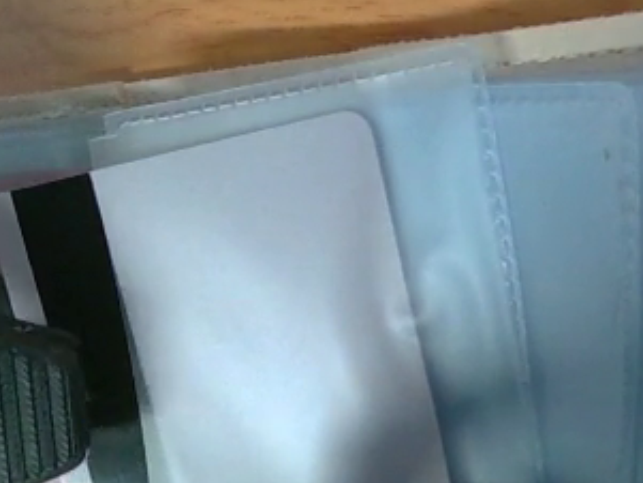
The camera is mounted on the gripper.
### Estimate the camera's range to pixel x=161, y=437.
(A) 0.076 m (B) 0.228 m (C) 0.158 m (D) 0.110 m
(D)

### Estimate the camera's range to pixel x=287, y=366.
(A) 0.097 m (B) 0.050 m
(A)

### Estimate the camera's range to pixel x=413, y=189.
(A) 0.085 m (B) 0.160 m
(A)

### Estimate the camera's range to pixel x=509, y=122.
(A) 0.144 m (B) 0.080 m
(B)

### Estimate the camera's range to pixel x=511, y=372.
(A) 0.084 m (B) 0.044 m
(A)

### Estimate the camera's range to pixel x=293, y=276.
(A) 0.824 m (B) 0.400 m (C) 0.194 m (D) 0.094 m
(D)

